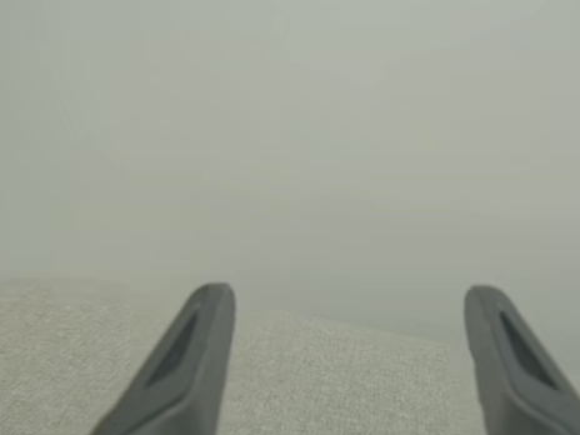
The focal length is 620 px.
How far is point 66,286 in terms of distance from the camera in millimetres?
502

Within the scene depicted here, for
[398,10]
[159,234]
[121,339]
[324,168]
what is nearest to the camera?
[121,339]

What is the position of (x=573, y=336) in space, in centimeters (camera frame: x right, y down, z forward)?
(34.1, 14.2, 69.7)

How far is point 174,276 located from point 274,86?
28.1 cm

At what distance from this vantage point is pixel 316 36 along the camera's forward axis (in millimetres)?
672

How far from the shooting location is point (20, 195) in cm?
84.5

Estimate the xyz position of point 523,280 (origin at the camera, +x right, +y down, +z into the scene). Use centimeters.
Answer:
(27.4, 7.3, 69.1)

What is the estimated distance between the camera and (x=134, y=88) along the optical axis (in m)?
0.751

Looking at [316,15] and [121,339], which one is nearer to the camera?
[121,339]

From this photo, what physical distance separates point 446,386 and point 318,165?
38.4 cm

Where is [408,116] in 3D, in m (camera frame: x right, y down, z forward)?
(0.131, -0.110, 0.671)

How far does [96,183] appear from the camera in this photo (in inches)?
31.74

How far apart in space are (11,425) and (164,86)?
1.614 feet

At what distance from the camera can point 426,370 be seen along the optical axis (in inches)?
15.67

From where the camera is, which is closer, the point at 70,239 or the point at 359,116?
the point at 359,116

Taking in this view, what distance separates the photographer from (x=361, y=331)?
0.453 m

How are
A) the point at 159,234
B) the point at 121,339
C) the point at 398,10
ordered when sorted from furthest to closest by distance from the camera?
the point at 159,234 → the point at 398,10 → the point at 121,339

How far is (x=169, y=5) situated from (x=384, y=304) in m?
0.420

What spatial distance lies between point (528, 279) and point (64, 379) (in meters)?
0.524

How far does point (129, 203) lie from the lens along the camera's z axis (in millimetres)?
803

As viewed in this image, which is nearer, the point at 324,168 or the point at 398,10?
the point at 398,10

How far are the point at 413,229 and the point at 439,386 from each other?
1.145 feet

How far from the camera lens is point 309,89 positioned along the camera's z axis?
2.275 ft
